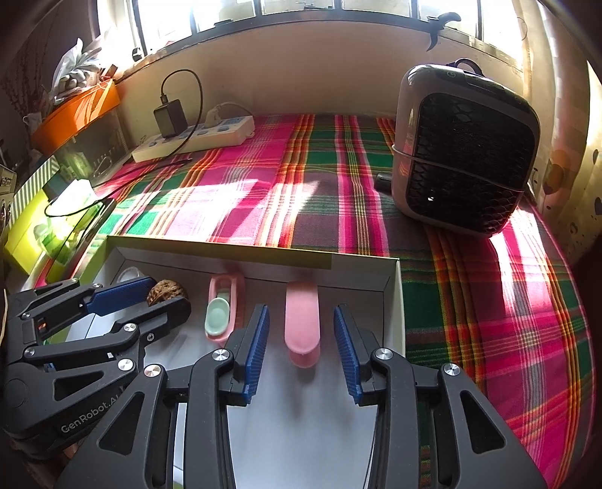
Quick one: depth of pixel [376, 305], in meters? Close to 0.137 m.
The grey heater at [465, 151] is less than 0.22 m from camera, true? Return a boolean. True
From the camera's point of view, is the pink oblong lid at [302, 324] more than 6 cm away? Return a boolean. True
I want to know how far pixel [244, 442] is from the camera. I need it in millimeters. Roughly 92 mm from the viewpoint.
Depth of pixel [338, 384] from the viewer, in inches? 4.4 in from the camera.
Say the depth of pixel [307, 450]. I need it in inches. Pixel [307, 450] sits about 3.5 in away.
